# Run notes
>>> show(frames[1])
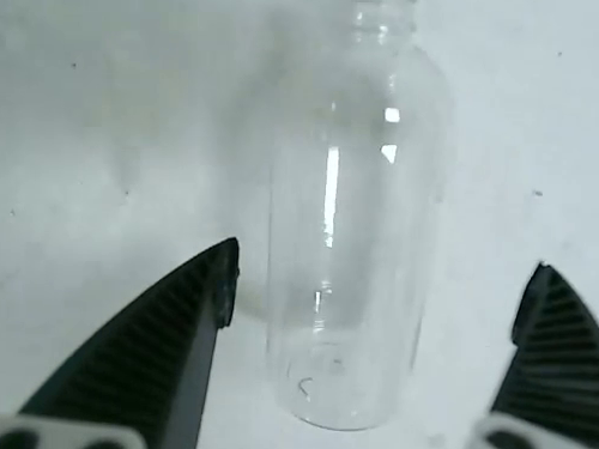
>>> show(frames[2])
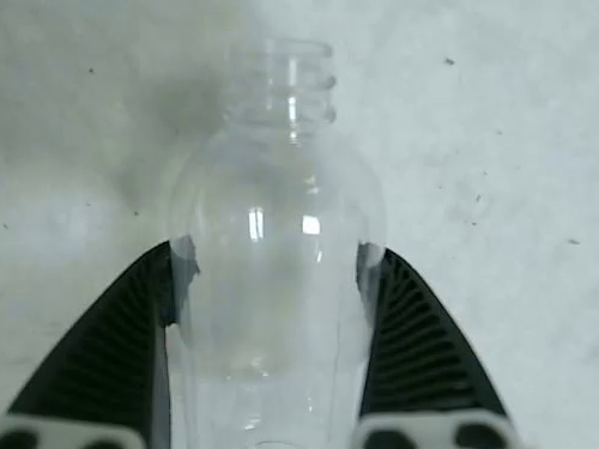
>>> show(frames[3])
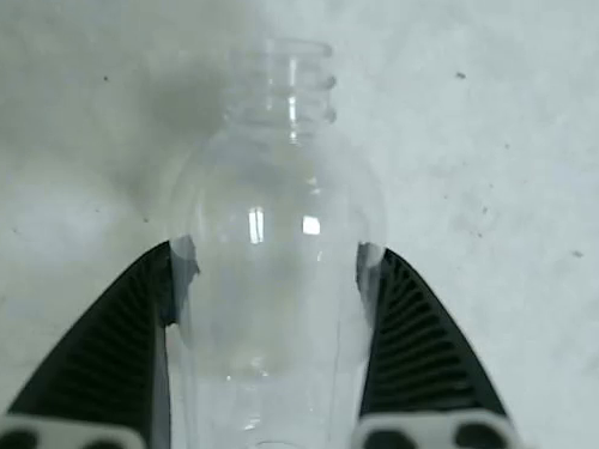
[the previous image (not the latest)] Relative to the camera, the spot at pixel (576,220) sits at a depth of 15 cm.
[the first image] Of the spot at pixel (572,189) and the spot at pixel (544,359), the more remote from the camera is the spot at pixel (572,189).
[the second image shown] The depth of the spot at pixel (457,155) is 14 cm.
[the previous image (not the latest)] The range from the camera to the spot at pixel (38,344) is 15 cm.
